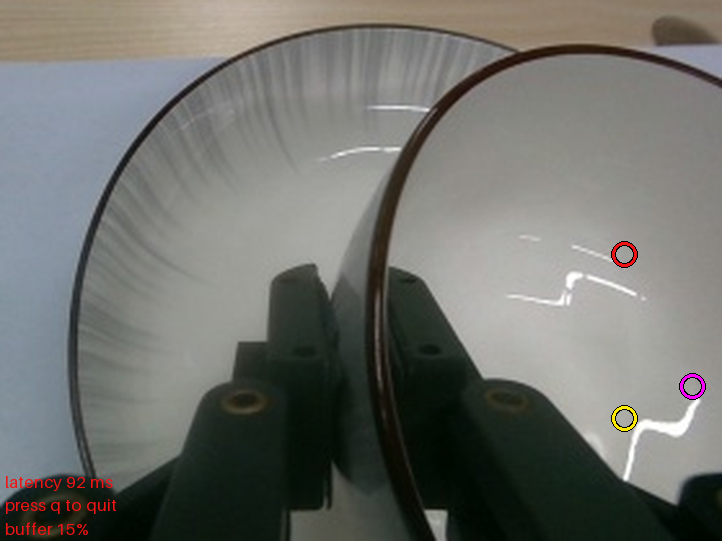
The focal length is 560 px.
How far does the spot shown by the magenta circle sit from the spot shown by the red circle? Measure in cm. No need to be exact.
3
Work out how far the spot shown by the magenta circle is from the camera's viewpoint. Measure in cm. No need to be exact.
13
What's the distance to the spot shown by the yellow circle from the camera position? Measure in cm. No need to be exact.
13
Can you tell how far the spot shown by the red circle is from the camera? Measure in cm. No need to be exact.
13
